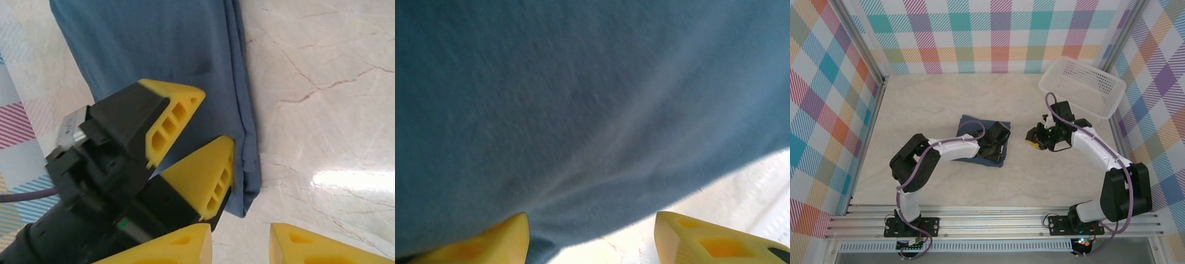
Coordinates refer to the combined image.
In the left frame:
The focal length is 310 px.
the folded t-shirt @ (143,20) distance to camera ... 0.254 m
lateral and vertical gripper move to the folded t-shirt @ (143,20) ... left: 0.078 m, up: 0.036 m
